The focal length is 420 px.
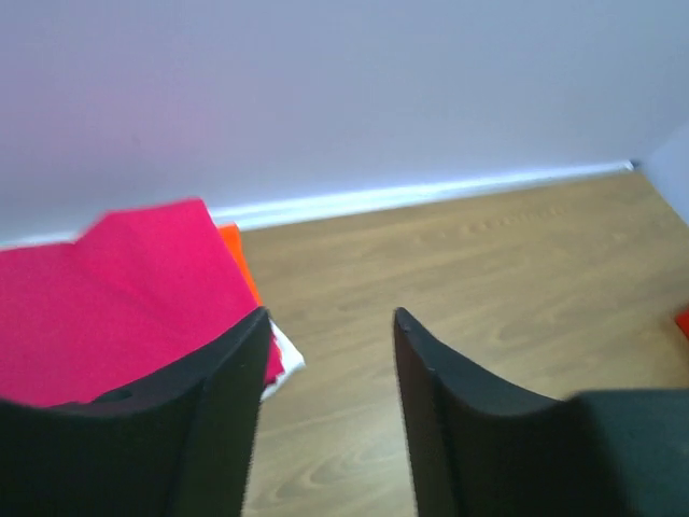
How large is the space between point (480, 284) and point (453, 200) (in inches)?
6.17

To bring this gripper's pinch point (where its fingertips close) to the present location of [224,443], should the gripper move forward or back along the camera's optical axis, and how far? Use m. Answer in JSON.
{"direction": "back", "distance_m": 0.056}

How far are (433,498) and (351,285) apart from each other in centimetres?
47.1

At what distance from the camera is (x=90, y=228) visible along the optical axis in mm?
429

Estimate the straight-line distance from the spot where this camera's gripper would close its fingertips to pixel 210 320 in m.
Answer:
0.279

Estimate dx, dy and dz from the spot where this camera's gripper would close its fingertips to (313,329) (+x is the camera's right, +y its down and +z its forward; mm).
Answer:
(-34, 60, 357)

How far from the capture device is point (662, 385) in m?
0.593

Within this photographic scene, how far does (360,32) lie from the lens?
0.413 meters

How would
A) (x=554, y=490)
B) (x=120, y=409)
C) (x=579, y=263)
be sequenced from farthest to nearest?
(x=579, y=263) > (x=120, y=409) > (x=554, y=490)

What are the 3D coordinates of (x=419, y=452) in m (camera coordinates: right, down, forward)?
(0.016, 0.043, 0.095)

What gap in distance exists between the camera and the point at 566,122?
2.234 feet

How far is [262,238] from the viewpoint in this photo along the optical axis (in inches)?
21.89

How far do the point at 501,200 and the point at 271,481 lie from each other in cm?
55.9

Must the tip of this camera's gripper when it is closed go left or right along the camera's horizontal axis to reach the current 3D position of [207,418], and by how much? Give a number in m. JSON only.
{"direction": "left", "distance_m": 0.021}

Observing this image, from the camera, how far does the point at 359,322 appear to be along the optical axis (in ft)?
1.727

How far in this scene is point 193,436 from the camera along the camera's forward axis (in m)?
0.075

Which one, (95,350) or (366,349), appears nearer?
(95,350)

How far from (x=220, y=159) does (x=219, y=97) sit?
88mm

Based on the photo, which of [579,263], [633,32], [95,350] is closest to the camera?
[95,350]

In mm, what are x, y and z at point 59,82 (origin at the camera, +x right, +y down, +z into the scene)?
(-245, -154, 354)

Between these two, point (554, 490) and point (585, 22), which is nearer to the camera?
point (554, 490)

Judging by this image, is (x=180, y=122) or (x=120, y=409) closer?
(x=120, y=409)

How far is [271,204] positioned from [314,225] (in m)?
0.067

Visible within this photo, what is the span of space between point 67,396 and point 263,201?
0.331m

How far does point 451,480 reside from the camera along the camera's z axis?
0.068m

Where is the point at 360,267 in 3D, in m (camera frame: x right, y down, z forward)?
(0.017, 0.005, 0.570)

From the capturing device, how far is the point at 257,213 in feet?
1.889
